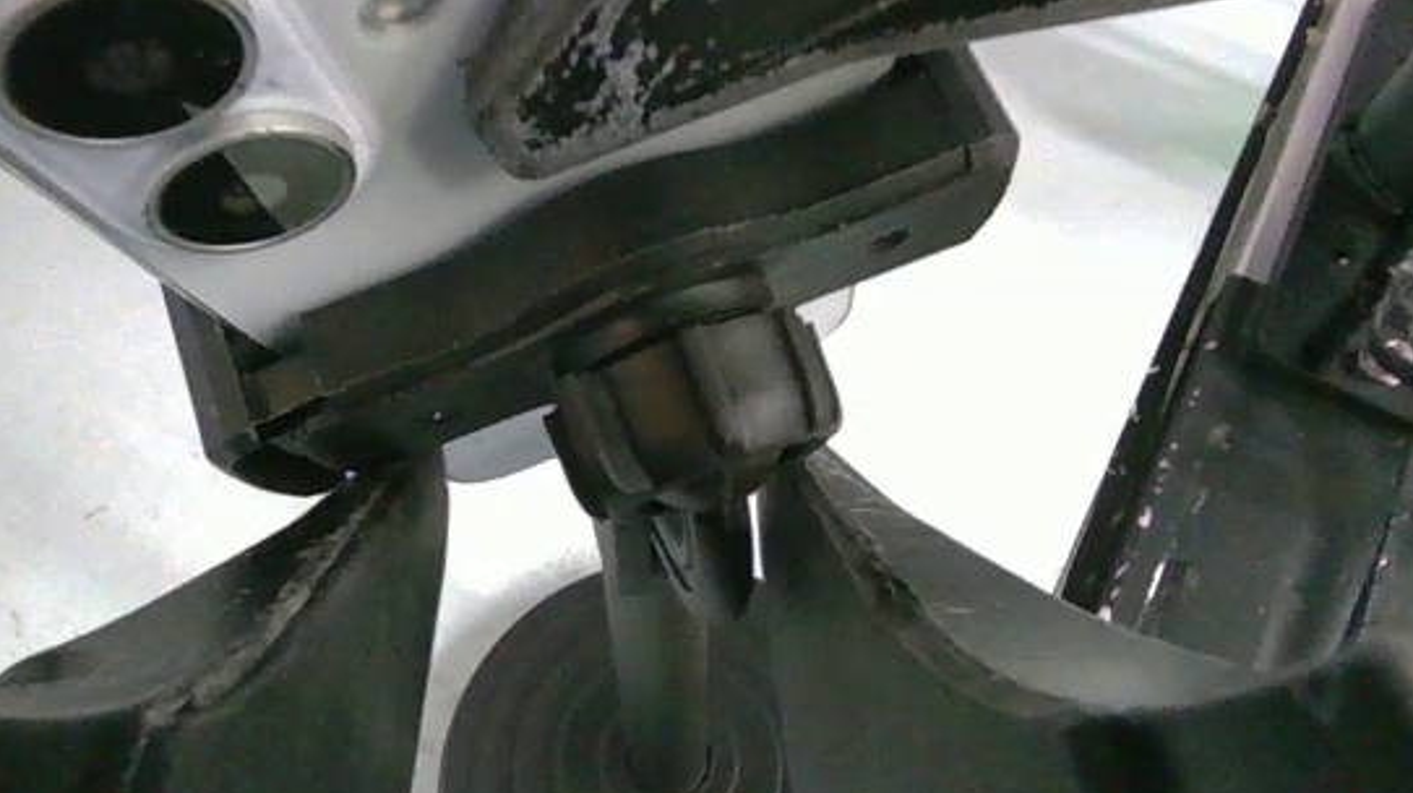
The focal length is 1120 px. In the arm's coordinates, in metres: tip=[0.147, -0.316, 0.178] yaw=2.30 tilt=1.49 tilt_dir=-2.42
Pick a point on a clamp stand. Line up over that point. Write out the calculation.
Clamp stand: at (611, 776)
Spot straight below the gripper: (601, 752)
Error right in the image ≈ 0.002 m
Error up in the image ≈ -0.005 m
Image right, in the arm's axes = (cos(yaw), sin(yaw)) = (cos(2.30), sin(2.30)) = (-0.666, 0.746)
Image up, in the arm's axes = (-sin(yaw), cos(yaw)) = (-0.746, -0.666)
Move = error right × image right + error up × image up = 0.002 × (-0.666, 0.746) + (-0.005) × (-0.746, -0.666) = (0.002, 0.005) m
Target = tip + move = (0.147, -0.316) + (0.002, 0.005) = (0.149, -0.311) m
Length of the move = √(0.002² + 0.005²) = 0.005 m
Lined up before the move (within 0.02 m)? 0.005 < 0.02, so yes
